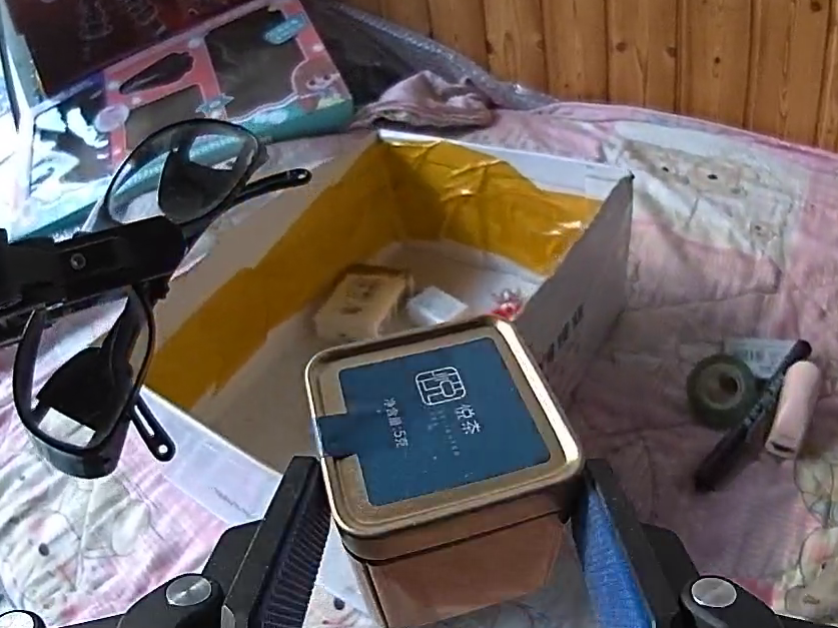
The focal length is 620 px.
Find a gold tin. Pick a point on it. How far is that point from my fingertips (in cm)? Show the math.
Where the fingertips would meet: at (448, 482), depth ≈ 12.9 cm
Gold tin: at (455, 550), depth ≈ 11.0 cm
Ahead = object depth - fingertip depth = 11.0 - 12.9 = -1.9 cm
Right of the fingertips ≈ 0.1 cm
Down from the fingertips ≈ 0.8 cm
Total distance = √(ahead² + right² + down²) = √((-1.9)² + 0.1² + 0.8²) = 2.1 cm
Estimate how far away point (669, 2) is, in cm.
63.3
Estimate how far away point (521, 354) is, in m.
0.128
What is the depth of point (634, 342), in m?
0.452
